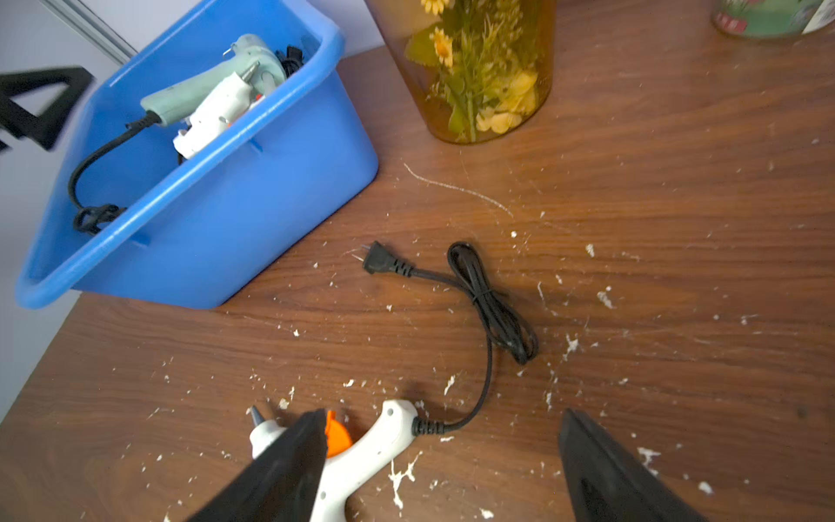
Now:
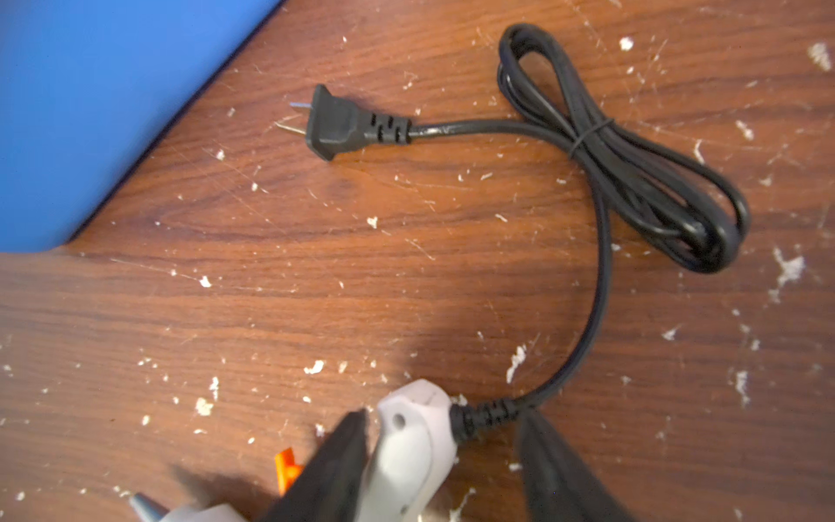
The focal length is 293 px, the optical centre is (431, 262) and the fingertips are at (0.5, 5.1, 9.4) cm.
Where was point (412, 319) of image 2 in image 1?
[402, 359]
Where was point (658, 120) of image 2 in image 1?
[523, 270]
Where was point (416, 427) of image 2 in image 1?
[397, 416]
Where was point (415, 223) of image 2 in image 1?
[409, 310]
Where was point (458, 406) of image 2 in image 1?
[419, 414]
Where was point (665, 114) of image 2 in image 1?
[527, 268]
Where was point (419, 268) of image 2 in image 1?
[409, 333]
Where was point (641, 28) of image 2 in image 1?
[520, 227]
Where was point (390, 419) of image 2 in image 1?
[386, 410]
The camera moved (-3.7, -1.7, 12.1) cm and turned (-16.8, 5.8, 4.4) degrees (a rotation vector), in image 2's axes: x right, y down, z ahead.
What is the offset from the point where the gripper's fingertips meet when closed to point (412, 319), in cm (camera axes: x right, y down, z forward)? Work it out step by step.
Match in image 1: (402, 359)
Lens distortion: small, but non-square pixels can throw off triangulation
Depth by eye: about 12.1 cm
Right of the camera: about -0.8 cm
Down from the camera: about 2.2 cm
Offset = (right, down, depth) - fingertips = (-0.8, 2.2, 12.1) - (0.5, 5.1, 9.4) = (-1.3, -2.9, 2.7) cm
Would the fingertips close on that exact spot? no
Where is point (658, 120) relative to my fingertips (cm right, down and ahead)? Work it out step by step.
Match in image 1: (523, 270)
Lens distortion: small
With the camera's turn undone = (523, 270) rotated by (16.8, -5.8, -4.4) degrees = (491, 177)
Shift in x = 491 - 658 = -167 px
Pixels from centre = 491 - 431 = 60 px
Depth = (focal length * move right - pixels from centre * move ahead) / shift = (293 * (-3.7) - 60 * 12.1) / (-167) = (-1084.1 - 726) / (-167) = -1810.1 / (-167) = 10.8 cm
Right of the camera: about 8.4 cm
Down from the camera: about -4.9 cm
Offset = (right, down, depth) - fingertips = (8.4, -4.9, 10.8) - (0.5, 5.1, 9.4) = (7.9, -10.0, 1.4) cm
Would the fingertips close on that exact spot? no
